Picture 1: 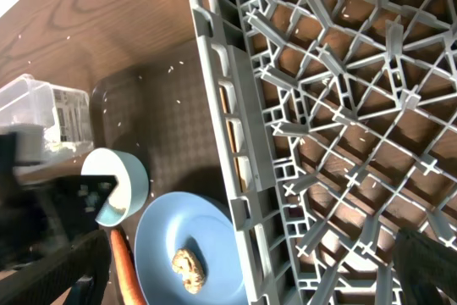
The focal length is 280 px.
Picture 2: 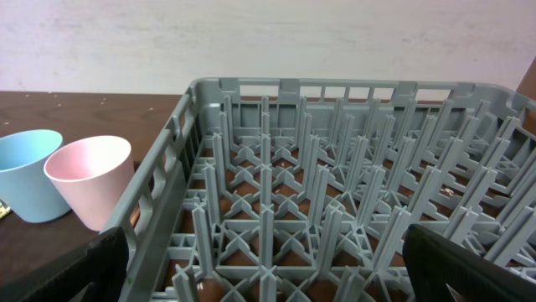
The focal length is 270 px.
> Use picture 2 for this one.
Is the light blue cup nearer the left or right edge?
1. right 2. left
2.
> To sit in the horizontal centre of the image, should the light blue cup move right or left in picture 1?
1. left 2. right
2.
